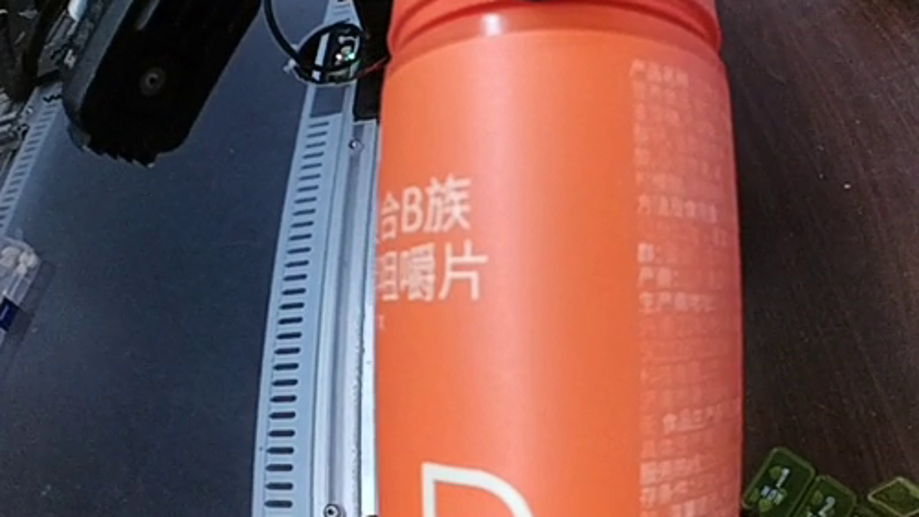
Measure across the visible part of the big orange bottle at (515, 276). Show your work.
True span ≈ 4.3 cm
Edges: (376, 278), (738, 275)
Span in pixels = √((738 - 376)² + (278 - 275)²) = 362 px
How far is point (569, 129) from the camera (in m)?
0.064
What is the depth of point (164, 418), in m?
0.344
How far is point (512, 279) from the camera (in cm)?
6.2
